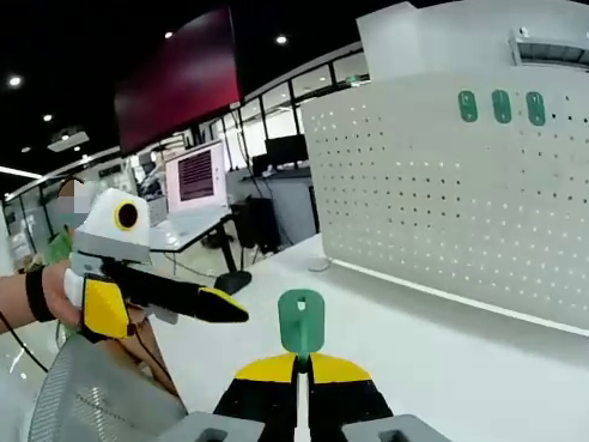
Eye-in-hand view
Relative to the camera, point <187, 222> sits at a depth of 80.0 cm.
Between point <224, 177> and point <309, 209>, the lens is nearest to point <224, 177>.
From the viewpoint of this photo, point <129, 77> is 68.3 cm away.
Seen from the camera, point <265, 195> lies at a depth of 273.3 cm.
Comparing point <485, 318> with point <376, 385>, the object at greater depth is point <485, 318>.
